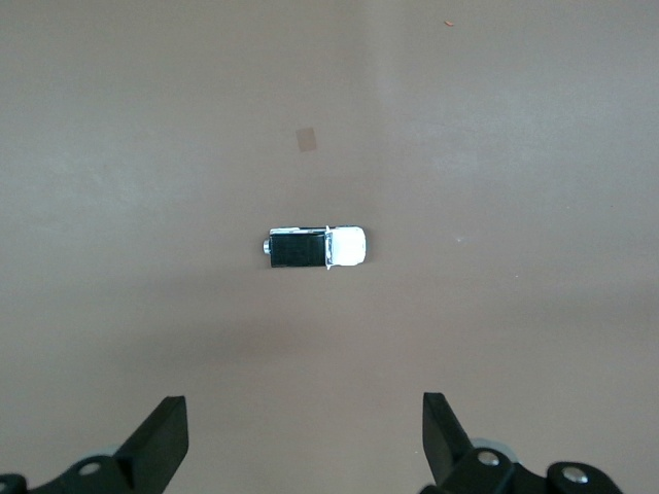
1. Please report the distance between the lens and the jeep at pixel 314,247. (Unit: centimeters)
~51.5 centimeters
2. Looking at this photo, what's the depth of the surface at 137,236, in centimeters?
~55.6 centimeters
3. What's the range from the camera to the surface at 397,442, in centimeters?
~58.2 centimeters
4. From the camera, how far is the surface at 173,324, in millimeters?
~571 millimeters
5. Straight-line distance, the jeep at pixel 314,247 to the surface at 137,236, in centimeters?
~25.4 centimeters
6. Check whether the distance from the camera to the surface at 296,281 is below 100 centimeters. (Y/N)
Y
